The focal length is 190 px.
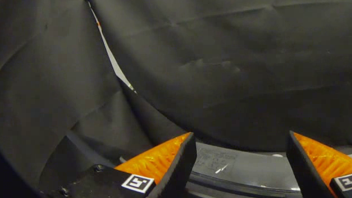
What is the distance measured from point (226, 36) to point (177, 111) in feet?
1.48

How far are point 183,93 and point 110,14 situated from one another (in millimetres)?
450

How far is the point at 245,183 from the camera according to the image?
28.2cm

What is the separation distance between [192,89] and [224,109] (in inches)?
7.11

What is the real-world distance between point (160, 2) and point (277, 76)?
510 millimetres

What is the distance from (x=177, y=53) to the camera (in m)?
0.65

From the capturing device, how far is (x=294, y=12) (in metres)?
0.42

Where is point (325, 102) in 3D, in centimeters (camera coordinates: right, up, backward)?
(60.9, -4.8, -60.0)

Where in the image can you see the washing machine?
[239,189]

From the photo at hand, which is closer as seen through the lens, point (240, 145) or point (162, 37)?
point (162, 37)

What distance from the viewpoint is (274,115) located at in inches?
29.04

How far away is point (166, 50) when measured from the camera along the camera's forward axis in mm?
645

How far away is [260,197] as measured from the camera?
0.25m

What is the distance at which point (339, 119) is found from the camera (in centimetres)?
62.8

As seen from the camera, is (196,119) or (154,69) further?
(196,119)

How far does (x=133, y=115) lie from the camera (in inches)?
30.06

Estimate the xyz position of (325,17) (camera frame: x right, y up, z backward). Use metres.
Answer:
(0.451, 0.288, -0.385)

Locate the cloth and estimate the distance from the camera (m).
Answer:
[109,47], 0.657 m

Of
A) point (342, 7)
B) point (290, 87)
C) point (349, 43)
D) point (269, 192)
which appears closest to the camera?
point (269, 192)
